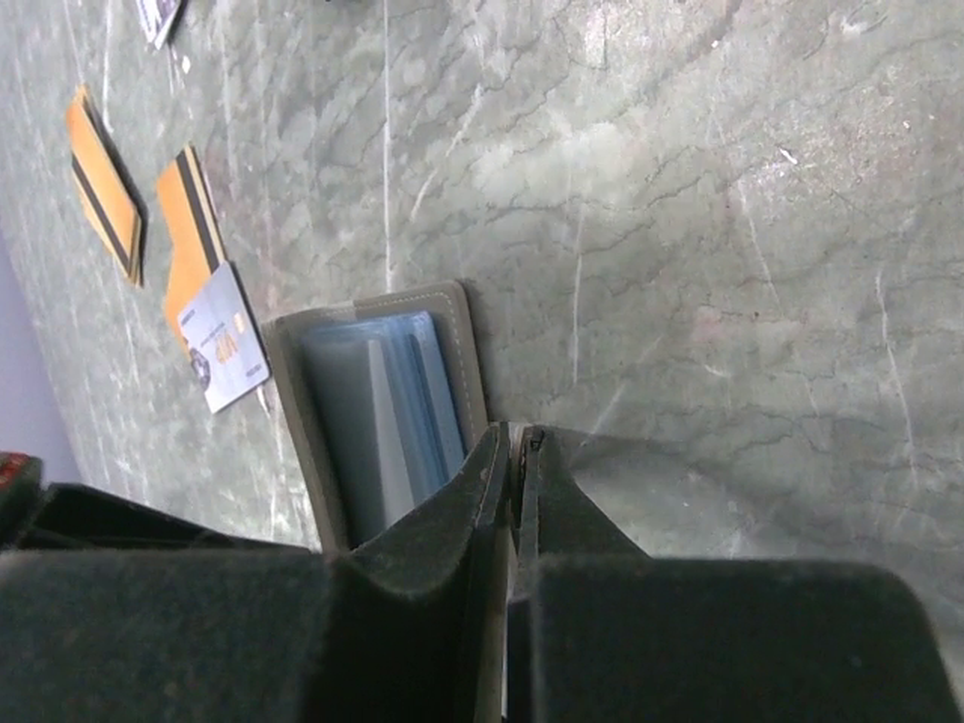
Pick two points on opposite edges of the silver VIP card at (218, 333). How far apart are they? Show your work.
Actual size ≈ 5.3 cm
Edges: (202, 290), (241, 395)
Size in the image = √((241 − 202)² + (395 − 290)²) = 112 px
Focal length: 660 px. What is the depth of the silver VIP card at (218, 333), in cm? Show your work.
Distance = focal length × actual size / size in the image = 660 × 5.3 / 112 = 31.2 cm
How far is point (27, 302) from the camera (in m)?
0.64
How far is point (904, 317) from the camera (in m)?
0.11
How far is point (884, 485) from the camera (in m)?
0.12
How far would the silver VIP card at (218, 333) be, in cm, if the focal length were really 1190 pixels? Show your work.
Distance = focal length × actual size / size in the image = 1190 × 5.3 / 112 = 56.3 cm
